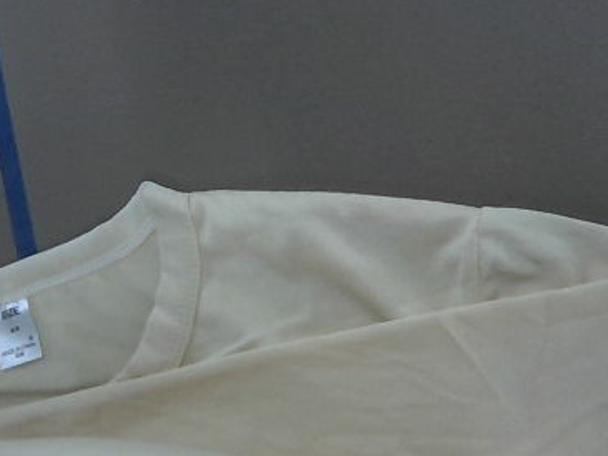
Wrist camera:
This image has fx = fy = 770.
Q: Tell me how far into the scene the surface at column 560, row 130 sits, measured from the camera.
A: Depth: 260 mm.
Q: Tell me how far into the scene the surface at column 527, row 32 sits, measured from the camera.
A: Depth: 262 mm.
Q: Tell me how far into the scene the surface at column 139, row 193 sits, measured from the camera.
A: Depth: 316 mm.
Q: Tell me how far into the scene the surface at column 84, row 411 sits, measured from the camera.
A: Depth: 325 mm.
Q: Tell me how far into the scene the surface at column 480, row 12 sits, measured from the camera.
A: Depth: 267 mm.
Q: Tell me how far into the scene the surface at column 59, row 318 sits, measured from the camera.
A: Depth: 332 mm.
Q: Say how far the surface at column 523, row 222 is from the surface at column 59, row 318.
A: I'd say 194 mm.
